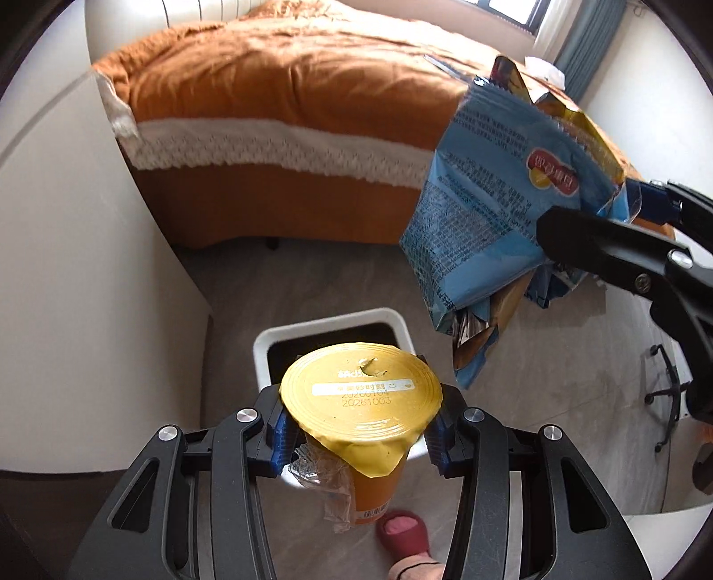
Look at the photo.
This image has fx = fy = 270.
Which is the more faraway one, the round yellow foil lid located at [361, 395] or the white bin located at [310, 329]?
The white bin
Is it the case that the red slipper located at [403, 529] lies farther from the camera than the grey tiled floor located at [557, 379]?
No
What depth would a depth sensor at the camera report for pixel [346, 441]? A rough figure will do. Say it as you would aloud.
Sixty-nine millimetres
